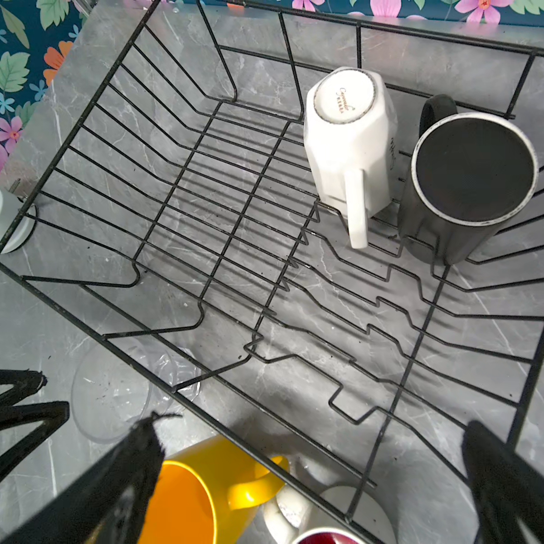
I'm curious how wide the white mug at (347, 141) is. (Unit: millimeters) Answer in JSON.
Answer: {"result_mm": 71}
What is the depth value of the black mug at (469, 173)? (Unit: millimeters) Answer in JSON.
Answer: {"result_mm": 203}
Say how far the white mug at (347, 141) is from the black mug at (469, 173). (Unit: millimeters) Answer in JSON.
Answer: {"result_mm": 85}
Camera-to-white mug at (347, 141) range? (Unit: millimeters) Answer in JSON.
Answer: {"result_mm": 220}
